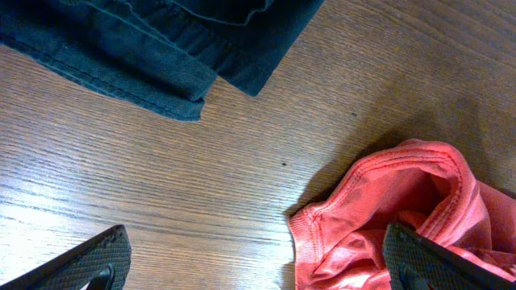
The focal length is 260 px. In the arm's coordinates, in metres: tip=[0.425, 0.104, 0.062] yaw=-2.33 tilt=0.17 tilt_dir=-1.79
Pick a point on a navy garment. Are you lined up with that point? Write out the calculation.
Navy garment: at (146, 51)
Going straight down, the gripper lands at: (240, 159)
Error right in the picture ~ -0.039 m
Error up in the picture ~ 0.064 m
Picture right, in the arm's axes = (cos(yaw), sin(yaw)) = (cos(-2.33), sin(-2.33)) = (-0.688, -0.725)
Picture up, in the arm's axes = (-sin(yaw), cos(yaw)) = (0.725, -0.688)
Move = error right * picture right + error up * picture up = -0.039 * (-0.688, -0.725) + 0.064 * (0.725, -0.688) = (0.073, -0.016) m
New position = tip + move = (0.425, 0.104) + (0.073, -0.016) = (0.498, 0.088) m
Length of the move = sqrt(0.073**2 + (-0.016)**2) = 0.075 m
Lined up (within 0.02 m)? 0.075 >= 0.02, so no
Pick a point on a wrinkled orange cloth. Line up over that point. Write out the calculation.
Wrinkled orange cloth: at (411, 185)
Going straight down, the gripper lands at: (240, 159)
Error right in the picture ~ 0.113 m
Error up in the picture ~ -0.021 m
Picture right, in the arm's axes = (cos(yaw), sin(yaw)) = (cos(-2.33), sin(-2.33)) = (-0.688, -0.725)
Picture up, in the arm's axes = (-sin(yaw), cos(yaw)) = (0.725, -0.688)
Move = error right * picture right + error up * picture up = 0.113 * (-0.688, -0.725) + (-0.021) * (0.725, -0.688) = (-0.093, -0.067) m
New position = tip + move = (0.425, 0.104) + (-0.093, -0.067) = (0.332, 0.037) m
Length of the move = sqrt((-0.093)**2 + (-0.067)**2) = 0.115 m
Lined up before the move (within 0.02 m)? 0.115 >= 0.02, so no
